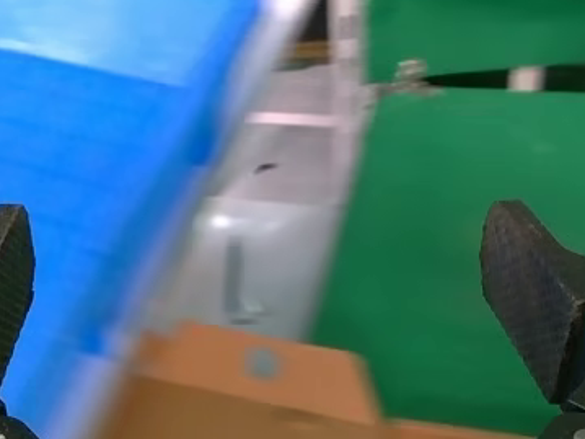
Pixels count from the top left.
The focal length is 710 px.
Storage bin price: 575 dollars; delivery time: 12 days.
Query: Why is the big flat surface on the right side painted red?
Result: The big flat surface on the right is actually green, not red.
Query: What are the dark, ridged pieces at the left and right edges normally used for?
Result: Gripping and holding objects
Query: How far does the surface at (329, 400) sit from the cardboard box near (248, 403)?
Result: 5.5cm
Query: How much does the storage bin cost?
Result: 575 dollars
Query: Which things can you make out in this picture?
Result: Gripper fingers, a blue surface, a green surface, a grey area, and a brown cardboard-like piece
